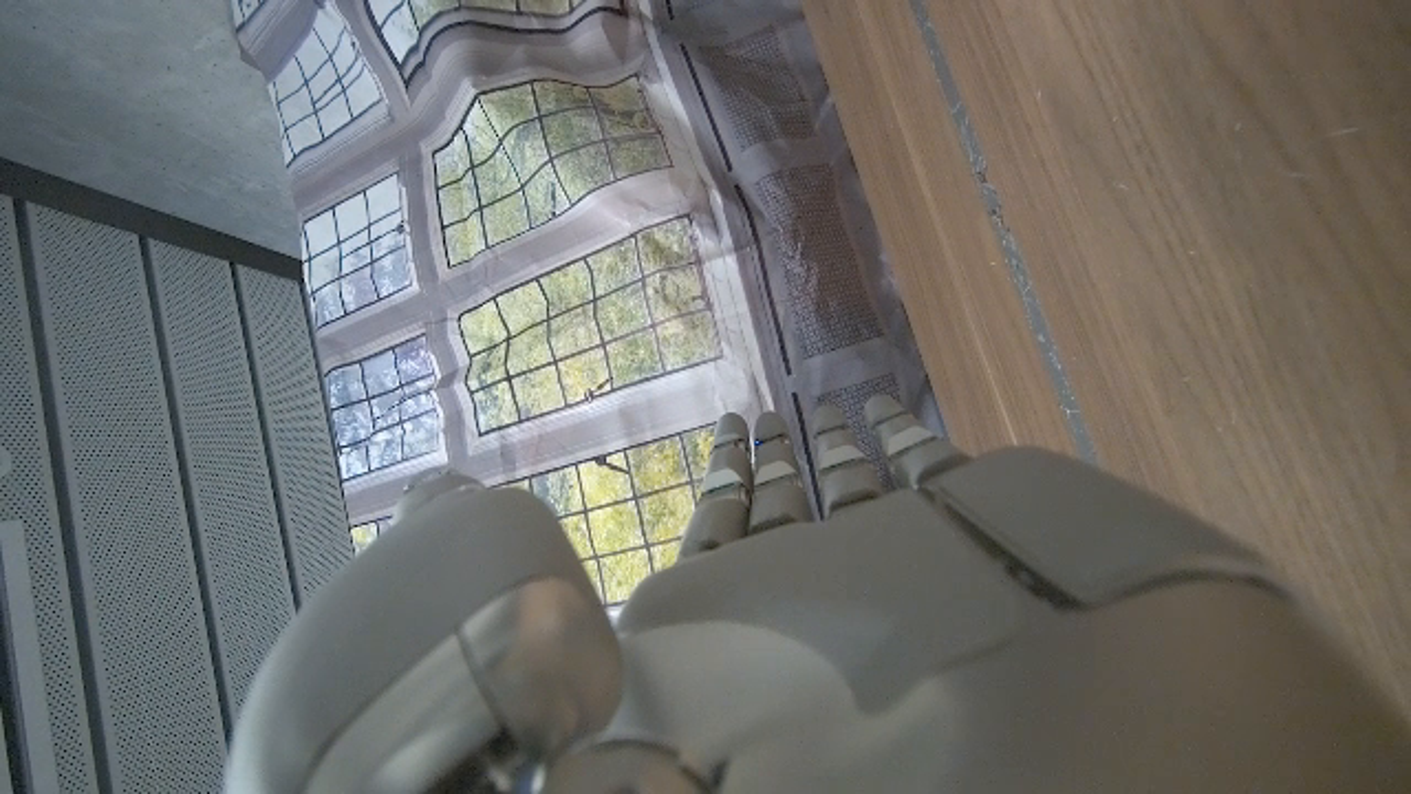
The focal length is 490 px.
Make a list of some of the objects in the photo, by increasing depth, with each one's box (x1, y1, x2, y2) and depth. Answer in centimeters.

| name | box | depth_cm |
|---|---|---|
| grey perforated panel | [816, 375, 900, 490] | 55.1 |
| grey perforated panel | [756, 165, 880, 357] | 55.8 |
| grey perforated panel | [701, 29, 814, 150] | 60.5 |
| window print curtain | [234, 0, 944, 607] | 61.8 |
| grey perforated panel | [150, 243, 293, 717] | 114.6 |
| grey perforated panel | [236, 267, 353, 598] | 134.6 |

